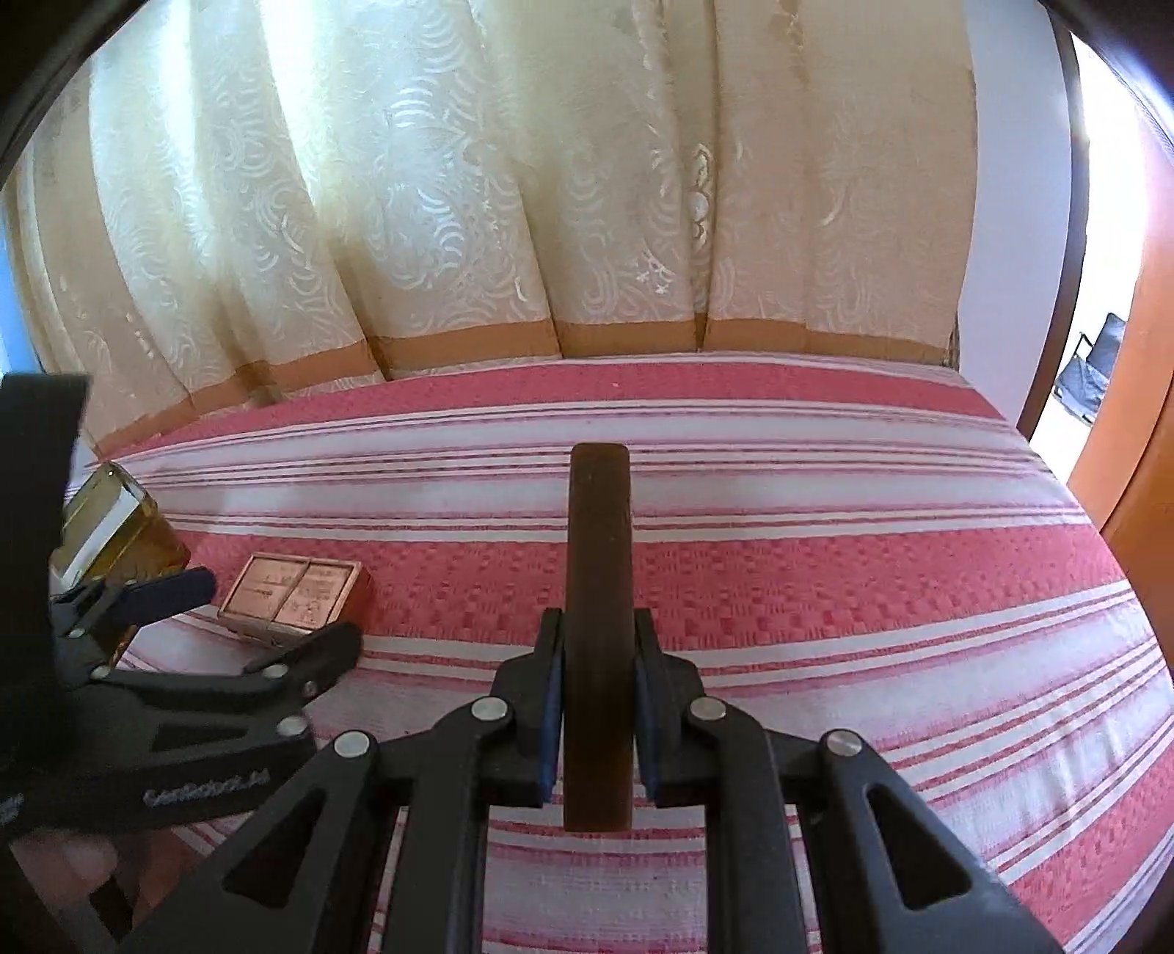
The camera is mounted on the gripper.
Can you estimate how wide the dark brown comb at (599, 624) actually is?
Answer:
1.6 centimetres
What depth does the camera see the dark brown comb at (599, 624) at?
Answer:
10.1 centimetres
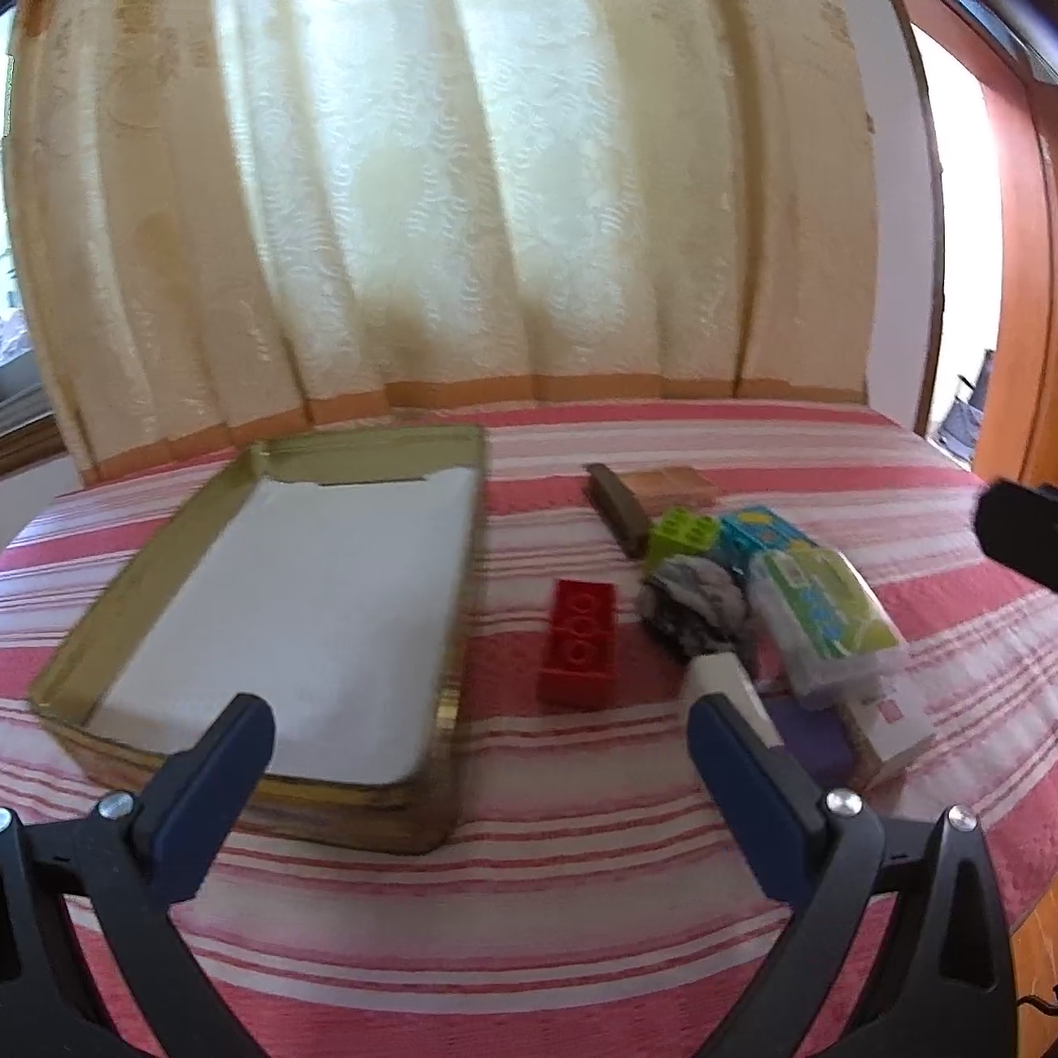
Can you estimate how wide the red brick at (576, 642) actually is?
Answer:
3.1 centimetres
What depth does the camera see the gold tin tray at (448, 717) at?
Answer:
15.6 centimetres
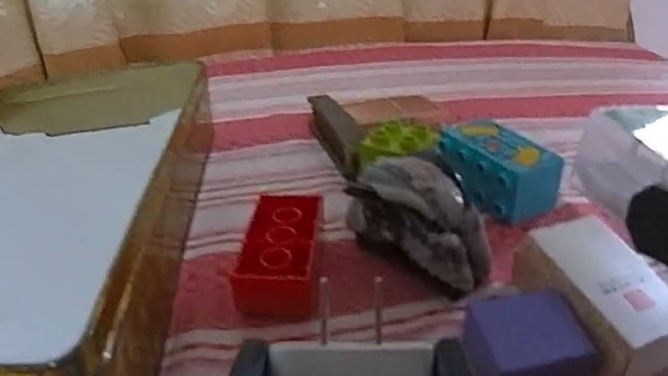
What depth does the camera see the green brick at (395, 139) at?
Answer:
26.4 centimetres
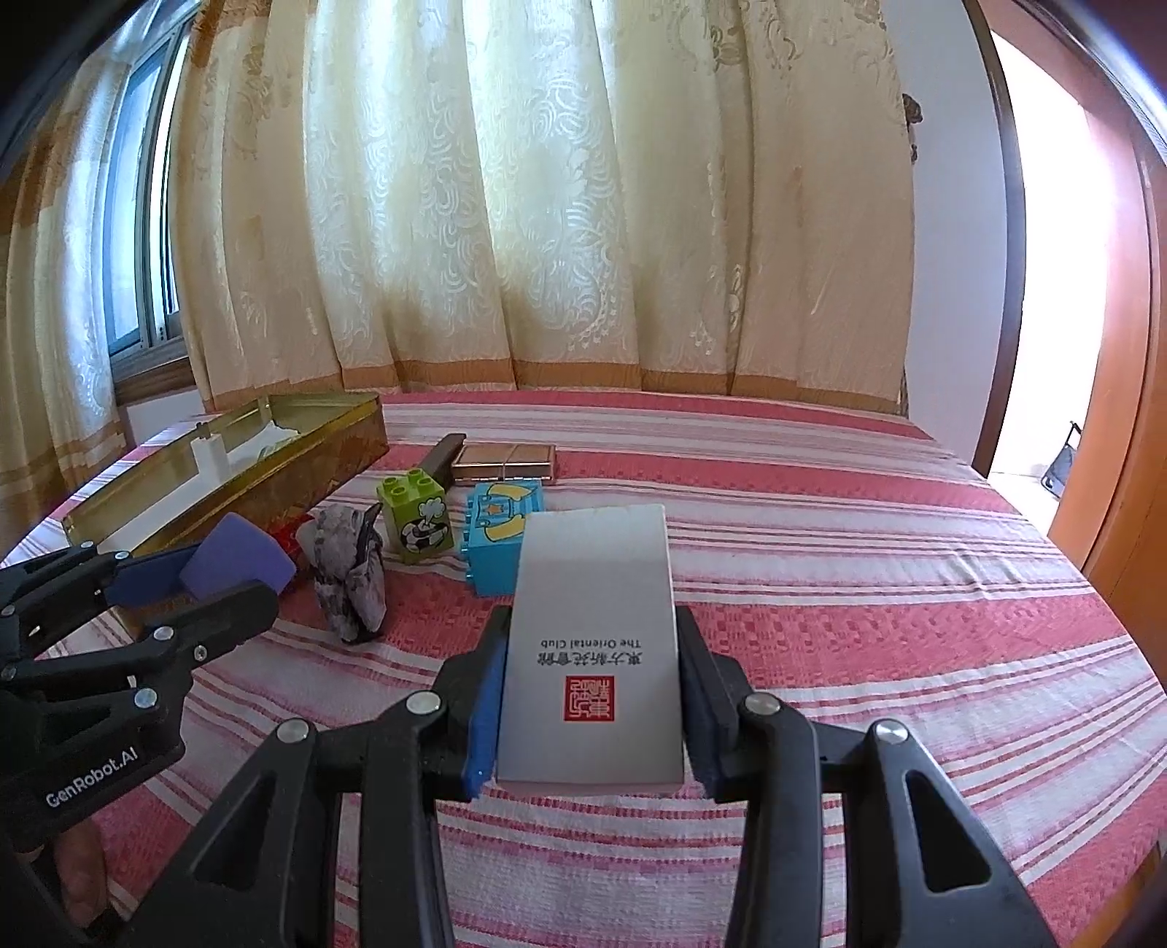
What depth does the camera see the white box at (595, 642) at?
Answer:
10.0 centimetres
